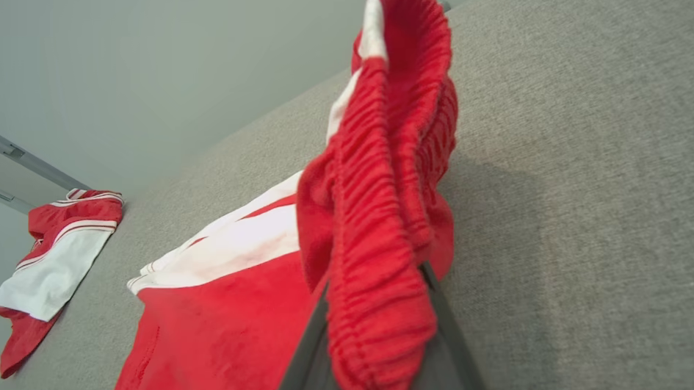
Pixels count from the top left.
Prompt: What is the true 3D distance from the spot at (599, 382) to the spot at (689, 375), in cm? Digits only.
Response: 2.2

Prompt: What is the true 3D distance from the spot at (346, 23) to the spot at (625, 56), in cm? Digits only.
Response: 47.5

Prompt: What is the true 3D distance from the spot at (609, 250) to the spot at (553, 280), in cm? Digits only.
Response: 2.1

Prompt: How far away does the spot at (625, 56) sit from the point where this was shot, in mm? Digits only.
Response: 152

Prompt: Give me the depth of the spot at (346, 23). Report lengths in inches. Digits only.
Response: 22.2

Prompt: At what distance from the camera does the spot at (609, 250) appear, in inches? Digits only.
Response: 4.5

